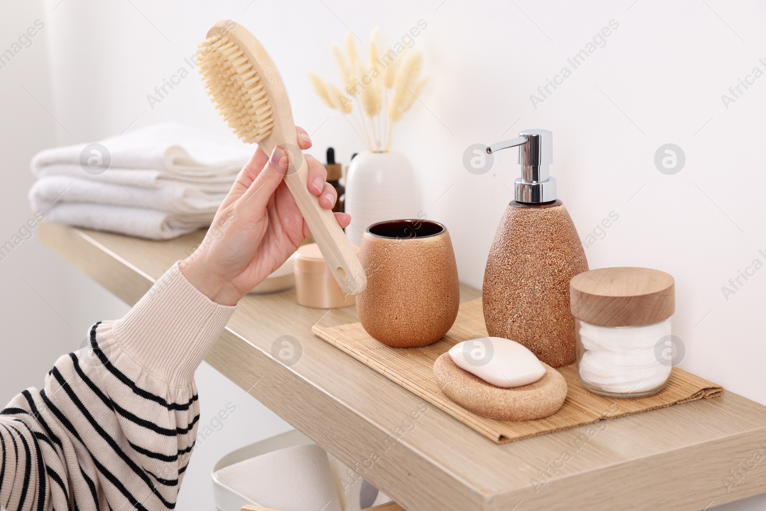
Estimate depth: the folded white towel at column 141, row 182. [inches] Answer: around 50.3 inches
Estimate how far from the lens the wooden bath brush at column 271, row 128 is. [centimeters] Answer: around 86.1 centimeters
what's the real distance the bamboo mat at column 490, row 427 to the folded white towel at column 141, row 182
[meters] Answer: around 0.672 meters
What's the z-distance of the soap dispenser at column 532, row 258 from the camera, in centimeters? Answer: around 84.3 centimeters
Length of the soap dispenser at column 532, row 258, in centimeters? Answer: around 18.6 centimeters
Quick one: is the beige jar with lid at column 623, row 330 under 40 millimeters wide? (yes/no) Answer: no
